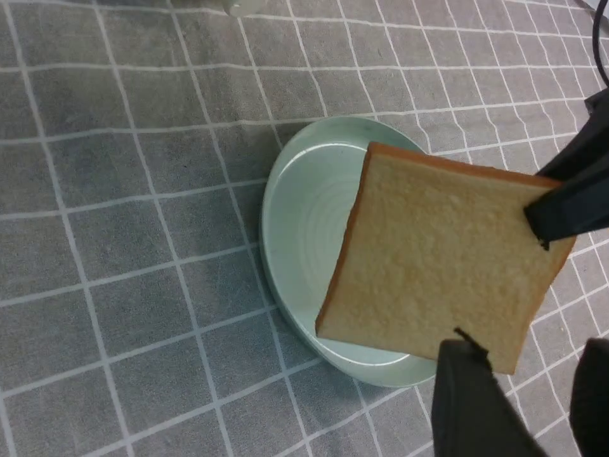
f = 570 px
Question: Guess how far the plate at <302, 216> is from the lens.
(A) 94mm
(B) 374mm
(C) 187mm
Answer: B

Question: In terms of depth, which comes first from the camera: the spot at pixel <2, 423> or the spot at pixel <383, 361>?
(A) the spot at pixel <383, 361>
(B) the spot at pixel <2, 423>
Answer: B

Question: Say the depth of the spot at pixel <382, 346>.
(A) 311mm
(B) 173mm
Answer: A

Question: Do you think the spot at pixel <545, 415> or the spot at pixel <273, 350> is closer to the camera?
(A) the spot at pixel <273, 350>
(B) the spot at pixel <545, 415>
Answer: A

Question: How far is the spot at pixel <342, 262> from where the picture was taken?
(A) 84mm
(B) 296mm
(C) 555mm
(D) 158mm
Answer: B

Question: How far do you reckon the spot at pixel <342, 262> is from the plate at <302, 216>?
(A) 368mm
(B) 176mm
(C) 84mm
Answer: C

